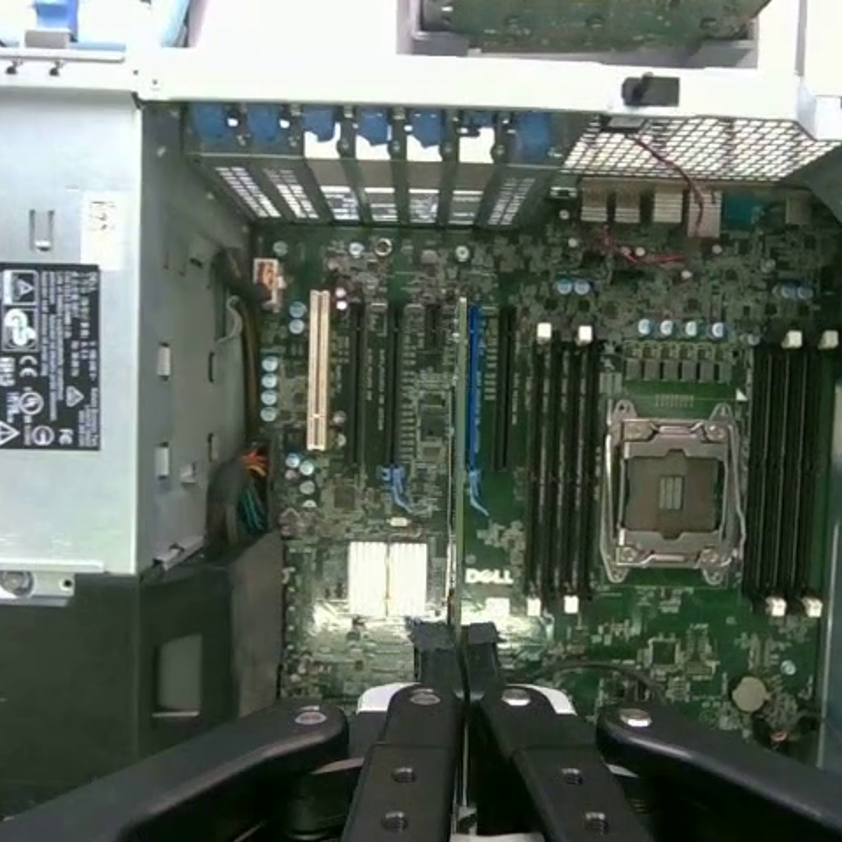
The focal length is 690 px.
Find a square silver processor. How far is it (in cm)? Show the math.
Position in the image: (670, 513)
Opposite edges: (671, 566), (673, 419)
Size in pixels = √((673 − 671)² + (566 − 419)²) = 147 px
Real size ≈ 8.3 cm
Depth = focal length × real size ÷ size in pixels = 690 × 8.3 ÷ 147 = 39.0 cm
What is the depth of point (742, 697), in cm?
39.1
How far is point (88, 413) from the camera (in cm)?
23.9
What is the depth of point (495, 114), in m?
0.266
